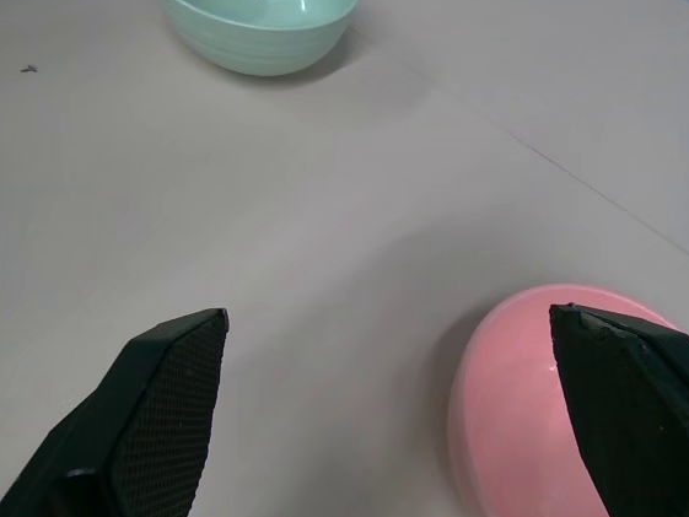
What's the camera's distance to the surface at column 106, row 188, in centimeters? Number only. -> 26.2
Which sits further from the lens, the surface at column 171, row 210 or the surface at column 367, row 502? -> surface at column 171, row 210
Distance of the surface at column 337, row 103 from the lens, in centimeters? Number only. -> 33.8
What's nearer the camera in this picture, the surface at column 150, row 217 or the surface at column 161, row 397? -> surface at column 161, row 397
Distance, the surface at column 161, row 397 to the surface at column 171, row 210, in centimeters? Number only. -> 21.0
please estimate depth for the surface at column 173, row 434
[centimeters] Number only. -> 7.3
